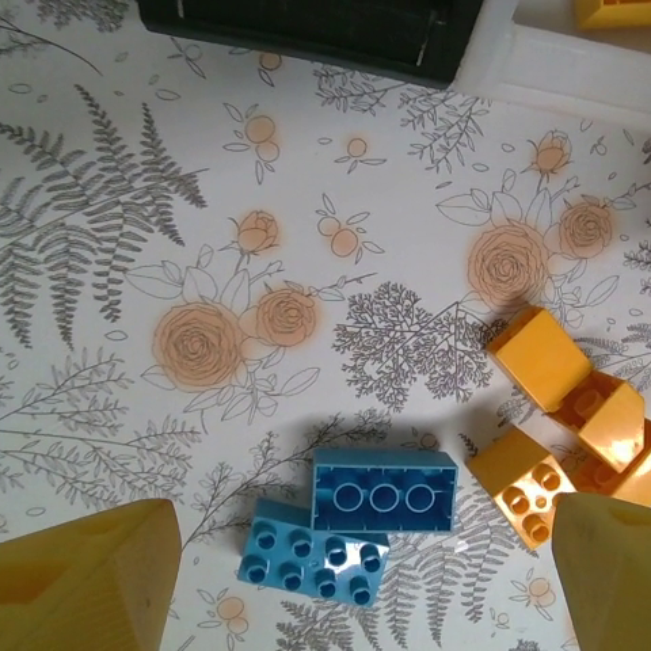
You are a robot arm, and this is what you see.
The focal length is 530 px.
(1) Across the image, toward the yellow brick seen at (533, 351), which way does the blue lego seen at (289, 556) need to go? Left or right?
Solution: right
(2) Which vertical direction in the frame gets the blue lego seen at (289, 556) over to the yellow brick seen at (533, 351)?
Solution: up
